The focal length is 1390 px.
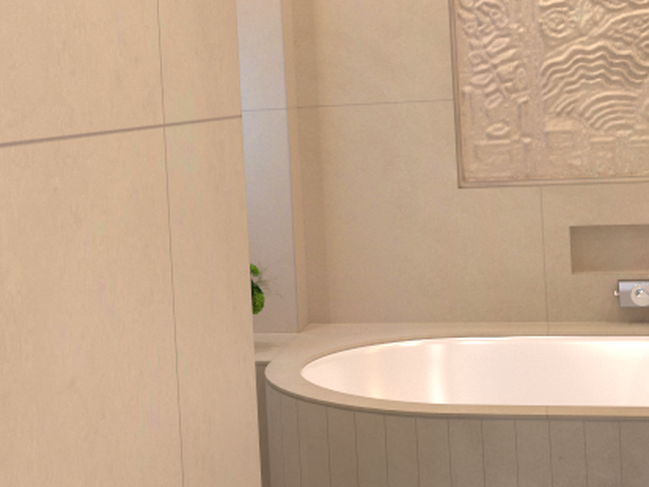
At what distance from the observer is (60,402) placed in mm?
594

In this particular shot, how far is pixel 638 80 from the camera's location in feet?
12.3

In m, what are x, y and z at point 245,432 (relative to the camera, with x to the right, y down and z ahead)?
(-0.05, 0.13, 0.95)

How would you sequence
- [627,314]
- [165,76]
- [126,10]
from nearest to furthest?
[126,10] → [165,76] → [627,314]

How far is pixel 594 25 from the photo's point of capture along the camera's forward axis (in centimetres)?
374

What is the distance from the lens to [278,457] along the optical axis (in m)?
3.15

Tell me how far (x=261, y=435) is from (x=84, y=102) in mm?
2847

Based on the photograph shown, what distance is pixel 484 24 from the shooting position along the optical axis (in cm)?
378

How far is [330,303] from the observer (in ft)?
12.8

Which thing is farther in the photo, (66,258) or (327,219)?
(327,219)

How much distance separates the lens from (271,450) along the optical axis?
3.21 meters

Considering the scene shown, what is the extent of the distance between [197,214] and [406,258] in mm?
3041

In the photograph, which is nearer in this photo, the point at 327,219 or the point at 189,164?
the point at 189,164

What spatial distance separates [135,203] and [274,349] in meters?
2.85

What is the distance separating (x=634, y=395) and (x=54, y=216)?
3156 millimetres

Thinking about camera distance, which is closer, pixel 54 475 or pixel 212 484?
pixel 54 475

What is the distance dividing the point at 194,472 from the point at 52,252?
26 cm

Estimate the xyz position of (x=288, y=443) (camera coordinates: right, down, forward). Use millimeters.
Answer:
(-82, 431, 3086)

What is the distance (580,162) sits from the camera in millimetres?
3787

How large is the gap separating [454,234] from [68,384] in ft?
10.7

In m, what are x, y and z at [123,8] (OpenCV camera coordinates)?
(-0.10, -0.12, 0.69)

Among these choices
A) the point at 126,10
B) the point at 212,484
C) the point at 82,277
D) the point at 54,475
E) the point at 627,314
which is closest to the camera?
the point at 54,475

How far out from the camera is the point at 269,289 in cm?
356
